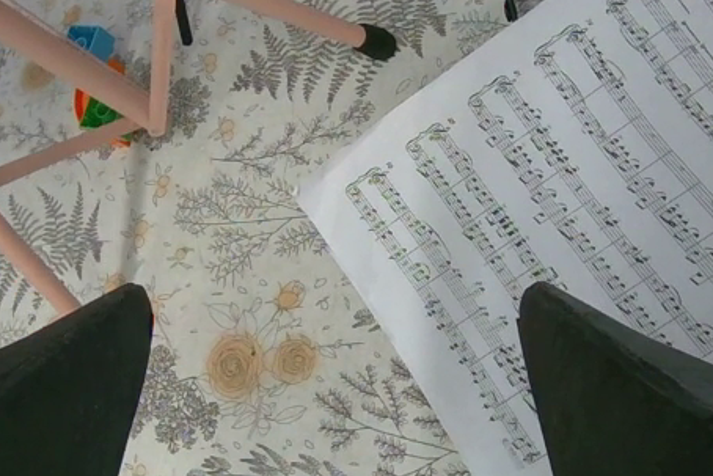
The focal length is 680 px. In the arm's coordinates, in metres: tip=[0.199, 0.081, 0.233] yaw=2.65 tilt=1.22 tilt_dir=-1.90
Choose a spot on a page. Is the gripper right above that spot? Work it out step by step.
Page: pixel (694, 153)
Going straight down, the gripper lands at: (522, 371)
Gap right in the picture ~ 0.095 m
Gap up in the picture ~ 0.106 m
Picture right, in the arm's axes = (cos(yaw), sin(yaw)) = (cos(2.65), sin(2.65)) = (-0.882, 0.472)
Picture up, in the arm's axes = (-sin(yaw), cos(yaw)) = (-0.472, -0.882)
Move = gap right * picture right + gap up * picture up = 0.095 * (-0.882, 0.472) + 0.106 * (-0.472, -0.882) = (-0.134, -0.049) m
Goal = tip + move = (0.199, 0.081) + (-0.134, -0.049) = (0.065, 0.032) m
Length of the move = sqrt((-0.134)**2 + (-0.049)**2) = 0.143 m
Lined up (within 0.02 m)? 0.143 >= 0.02, so no
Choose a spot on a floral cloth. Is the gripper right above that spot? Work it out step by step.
Floral cloth: pixel (296, 472)
Going straight down, the gripper lands at: (522, 371)
Gap right in the picture ~ -0.130 m
Gap up in the picture ~ -0.052 m
Picture right, in the arm's axes = (cos(yaw), sin(yaw)) = (cos(2.65), sin(2.65)) = (-0.882, 0.472)
Picture up, in the arm's axes = (-sin(yaw), cos(yaw)) = (-0.472, -0.882)
Move = gap right * picture right + gap up * picture up = -0.130 * (-0.882, 0.472) + (-0.052) * (-0.472, -0.882) = (0.139, -0.015) m
Goal = tip + move = (0.199, 0.081) + (0.139, -0.015) = (0.338, 0.066) m
Length of the move = sqrt(0.139**2 + (-0.015)**2) = 0.140 m
Lined up (within 0.02 m)? 0.140 >= 0.02, so no
